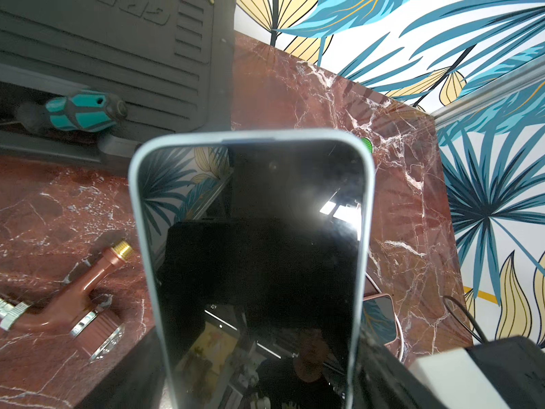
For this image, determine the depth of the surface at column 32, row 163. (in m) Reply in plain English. It's 0.223 metres away.
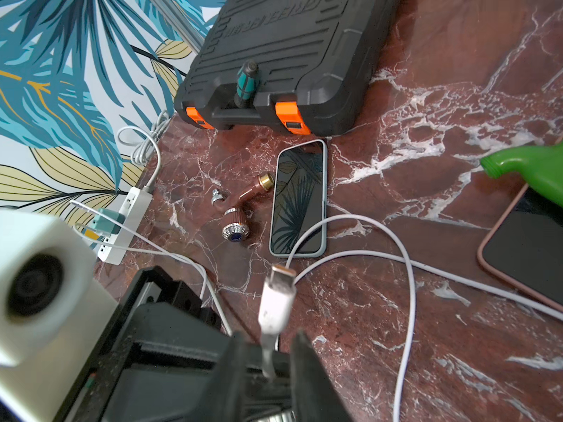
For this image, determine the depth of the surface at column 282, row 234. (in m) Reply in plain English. It's 0.308 metres away.
